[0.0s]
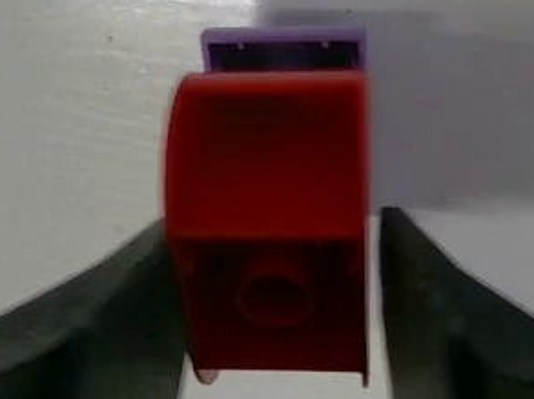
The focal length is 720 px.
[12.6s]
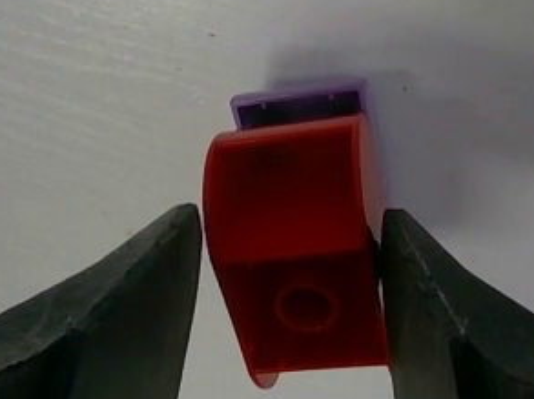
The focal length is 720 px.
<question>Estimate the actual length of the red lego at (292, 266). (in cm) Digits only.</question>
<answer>5.2</answer>
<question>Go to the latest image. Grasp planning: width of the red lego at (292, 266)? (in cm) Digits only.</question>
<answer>3.1</answer>
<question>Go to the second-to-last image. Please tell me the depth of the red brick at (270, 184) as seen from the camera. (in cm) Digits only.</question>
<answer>12.6</answer>
